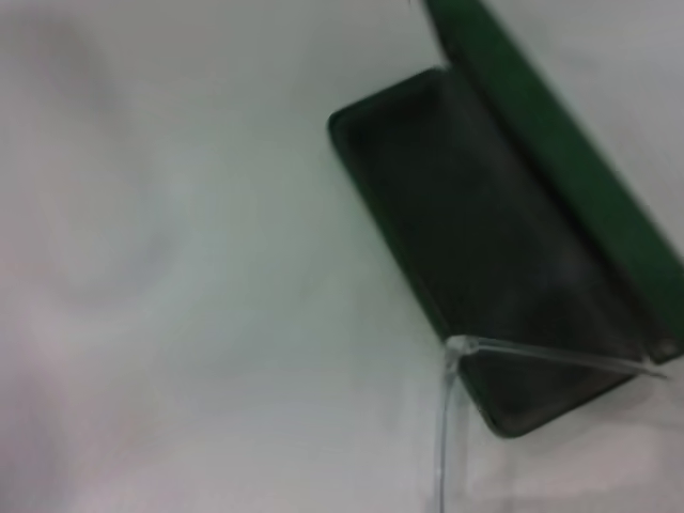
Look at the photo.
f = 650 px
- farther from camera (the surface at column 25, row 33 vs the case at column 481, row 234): surface at column 25, row 33
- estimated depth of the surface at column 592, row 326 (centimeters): 28
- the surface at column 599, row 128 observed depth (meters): 0.33
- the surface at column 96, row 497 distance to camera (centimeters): 27
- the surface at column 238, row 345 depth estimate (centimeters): 29
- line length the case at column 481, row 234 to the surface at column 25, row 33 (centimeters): 27
